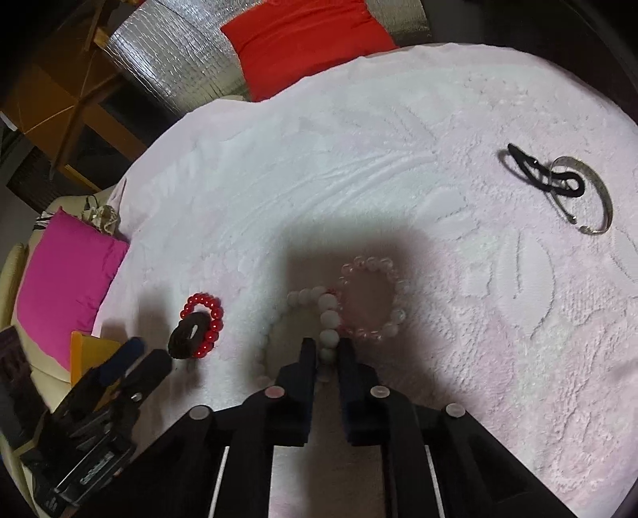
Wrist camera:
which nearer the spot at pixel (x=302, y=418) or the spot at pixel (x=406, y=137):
The spot at pixel (x=302, y=418).
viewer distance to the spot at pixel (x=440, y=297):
11.2 cm.
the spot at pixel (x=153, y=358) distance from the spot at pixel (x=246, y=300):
7.8 cm.
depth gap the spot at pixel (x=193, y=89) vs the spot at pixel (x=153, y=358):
48.3 cm.
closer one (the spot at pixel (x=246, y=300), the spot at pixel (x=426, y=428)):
The spot at pixel (x=426, y=428).
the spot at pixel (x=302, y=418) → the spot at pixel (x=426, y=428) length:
3.9 cm.
